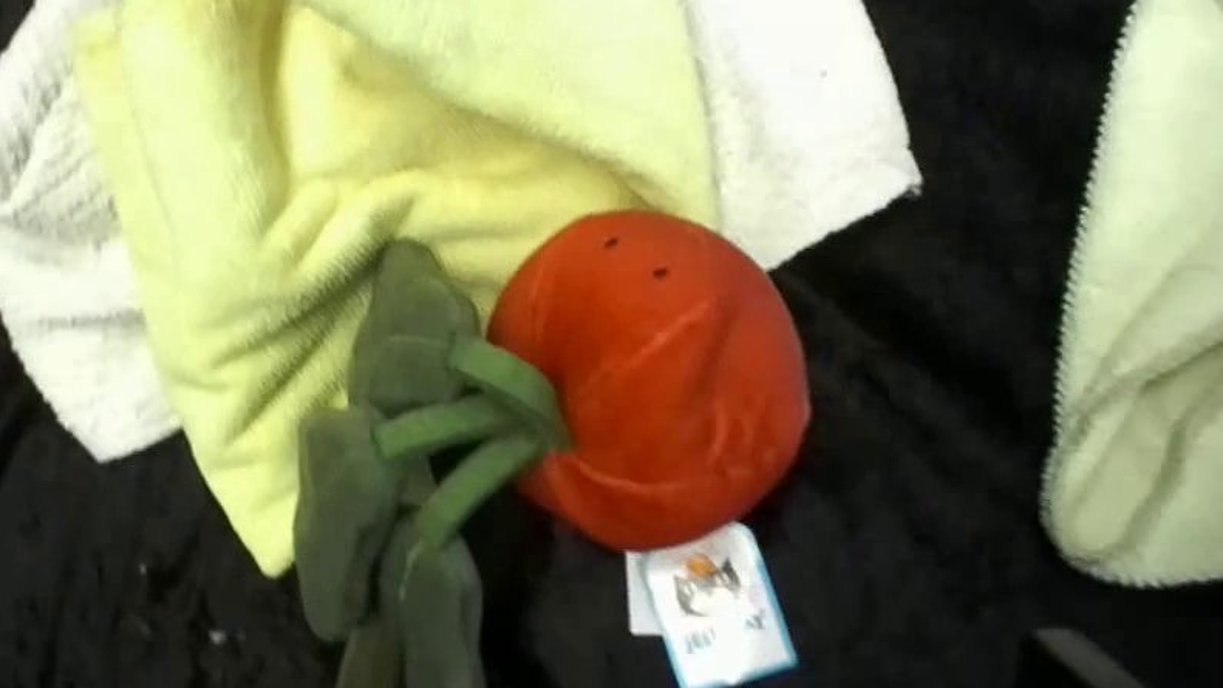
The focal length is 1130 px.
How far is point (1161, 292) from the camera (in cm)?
25.6
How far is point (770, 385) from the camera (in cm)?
25.6
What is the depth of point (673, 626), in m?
0.316
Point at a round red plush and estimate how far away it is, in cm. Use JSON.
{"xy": [654, 384], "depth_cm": 24.7}
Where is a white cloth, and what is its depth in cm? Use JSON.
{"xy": [801, 87], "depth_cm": 29.3}
